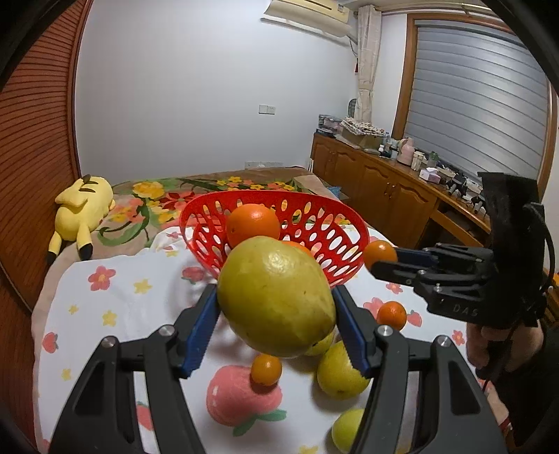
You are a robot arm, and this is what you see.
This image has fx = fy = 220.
How far is pixel (423, 149) from me, looking through this camera? Report lengths in cm. Answer: 151.2
How much distance separates the camera from the small orange at (379, 252)? Report lengths in cm. Answer: 18.4
How far back from the lens is the large yellow-green fruit? Report lengths in cm. Answer: 8.9
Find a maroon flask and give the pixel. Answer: no maroon flask visible
Give the pixel coordinates of a floral sheet. Answer: (115, 314)
